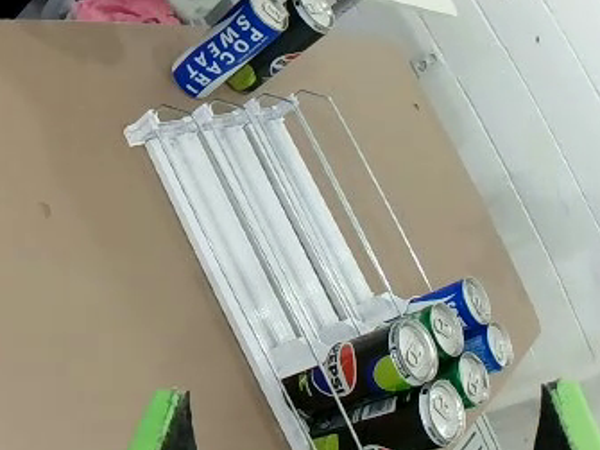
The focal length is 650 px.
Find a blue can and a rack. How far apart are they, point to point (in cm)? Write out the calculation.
Blue can: at (248, 29), depth ≈ 61.2 cm
Rack: at (296, 296), depth ≈ 64.4 cm
Offset in the image plane ≈ 26.4 cm
Depth offset = 64.4 - 61.2 = 3.2 cm
Straight-line distance = √(offset in the image plane² + depth offset²) = √(26.4² + 3.2²) = 26.6 cm
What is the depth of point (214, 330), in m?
0.564
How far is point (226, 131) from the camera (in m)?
0.685
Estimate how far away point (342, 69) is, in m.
0.951
